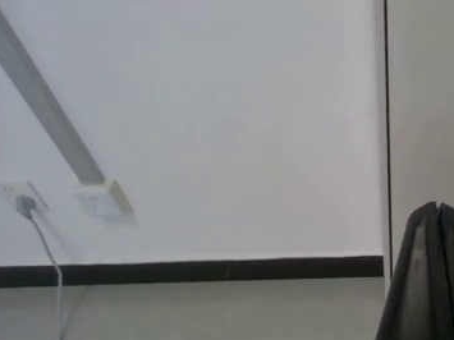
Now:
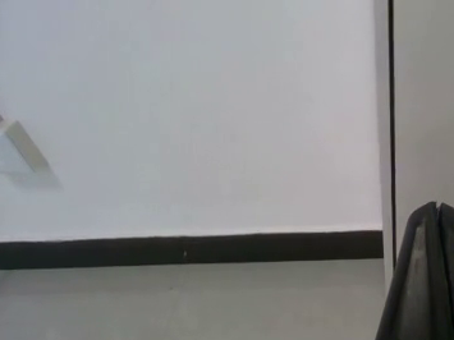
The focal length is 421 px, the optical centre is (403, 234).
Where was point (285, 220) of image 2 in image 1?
[308, 248]
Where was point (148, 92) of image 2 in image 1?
[213, 160]
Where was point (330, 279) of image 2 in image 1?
[343, 293]
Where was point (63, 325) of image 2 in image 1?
[137, 329]
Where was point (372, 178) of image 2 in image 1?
[376, 218]
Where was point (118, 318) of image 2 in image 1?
[179, 324]
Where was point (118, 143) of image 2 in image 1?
[186, 194]
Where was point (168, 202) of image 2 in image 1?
[219, 235]
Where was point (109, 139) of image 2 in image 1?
[180, 192]
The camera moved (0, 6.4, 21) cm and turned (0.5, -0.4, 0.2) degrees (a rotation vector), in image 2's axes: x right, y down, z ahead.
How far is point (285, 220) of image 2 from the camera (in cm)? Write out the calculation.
Same point in image 1: (308, 248)
Lens distortion: small
With the camera's turn undone = (308, 248) rotated by (-0.5, 0.4, -0.2) degrees = (311, 252)
Parallax in y = 252 - 220 = 32 px
Pixels from centre = 252 - 234 = 18 px
Depth = (focal length · move down - pixels from centre · move ahead) / parallax = (421 · 6.4 - 18 · 21) / 32 = (2694.4 - 378) / 32 = 2316.4 / 32 = 72.4 cm
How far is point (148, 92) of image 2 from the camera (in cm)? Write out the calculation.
Same point in image 1: (213, 160)
Lens distortion: small
With the camera's turn undone = (213, 160) rotated by (-0.5, 0.4, -0.2) degrees = (217, 165)
Parallax in y = 165 - 92 = 73 px
Pixels from centre = 165 - 234 = -69 px
Depth = (focal length · move down - pixels from centre · move ahead) / parallax = (421 · 6.4 - (-69) · 21) / 73 = (2694.4 - (-1449)) / 73 = 4143.4 / 73 = 56.8 cm
